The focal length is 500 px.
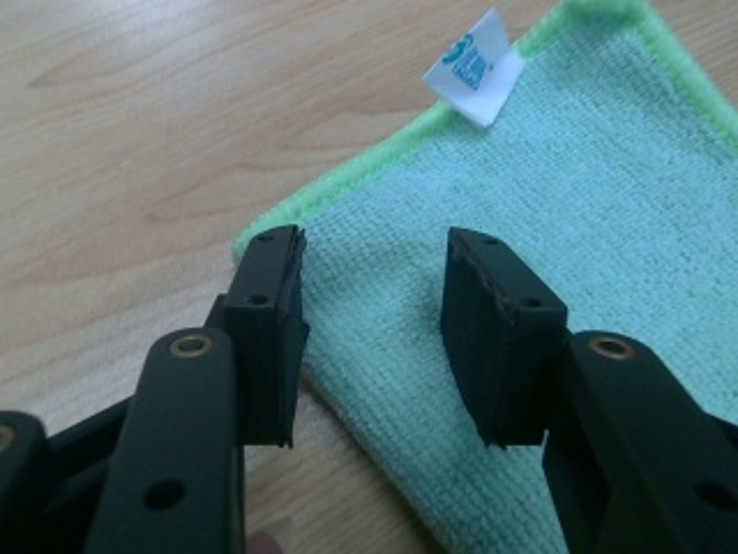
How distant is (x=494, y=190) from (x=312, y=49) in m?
0.071

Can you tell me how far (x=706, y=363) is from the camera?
113mm

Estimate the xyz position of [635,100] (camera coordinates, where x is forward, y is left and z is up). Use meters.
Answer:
(0.148, -0.076, 0.051)

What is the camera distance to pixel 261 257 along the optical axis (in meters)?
0.091

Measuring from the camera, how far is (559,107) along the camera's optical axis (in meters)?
0.146

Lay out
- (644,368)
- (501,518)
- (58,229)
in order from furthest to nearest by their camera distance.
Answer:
(58,229)
(501,518)
(644,368)

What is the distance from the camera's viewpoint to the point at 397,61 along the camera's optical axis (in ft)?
0.499

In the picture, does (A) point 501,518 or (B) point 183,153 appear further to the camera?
(B) point 183,153

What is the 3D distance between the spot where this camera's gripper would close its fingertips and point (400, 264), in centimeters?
1.0

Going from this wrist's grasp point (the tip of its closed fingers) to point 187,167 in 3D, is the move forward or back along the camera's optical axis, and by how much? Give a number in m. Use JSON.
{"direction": "forward", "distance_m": 0.022}

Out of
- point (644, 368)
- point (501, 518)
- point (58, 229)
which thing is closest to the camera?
point (644, 368)

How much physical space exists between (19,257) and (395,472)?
0.101 m

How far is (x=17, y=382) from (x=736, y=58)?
0.228m

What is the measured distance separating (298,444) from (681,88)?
0.470 feet

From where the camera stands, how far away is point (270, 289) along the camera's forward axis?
7.9cm

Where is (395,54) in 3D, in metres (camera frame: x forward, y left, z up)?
(0.153, -0.008, 0.068)

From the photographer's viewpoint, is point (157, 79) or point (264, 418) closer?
point (264, 418)

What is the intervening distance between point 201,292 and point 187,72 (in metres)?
0.068

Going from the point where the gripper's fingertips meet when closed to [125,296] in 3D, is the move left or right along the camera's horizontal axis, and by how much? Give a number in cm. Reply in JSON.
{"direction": "left", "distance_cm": 5.6}

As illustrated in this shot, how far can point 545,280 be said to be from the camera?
11.9 cm

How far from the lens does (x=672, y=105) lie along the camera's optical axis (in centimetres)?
14.7

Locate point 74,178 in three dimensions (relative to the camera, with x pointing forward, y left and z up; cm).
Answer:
(12.5, 7.6, 2.5)

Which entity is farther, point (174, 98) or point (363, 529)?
point (174, 98)

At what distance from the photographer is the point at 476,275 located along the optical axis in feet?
0.294

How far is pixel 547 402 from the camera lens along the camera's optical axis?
0.264 ft

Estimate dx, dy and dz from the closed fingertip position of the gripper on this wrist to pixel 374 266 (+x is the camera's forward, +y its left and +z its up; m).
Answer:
(0.005, -0.002, -0.002)

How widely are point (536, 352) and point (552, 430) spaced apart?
0.040 feet
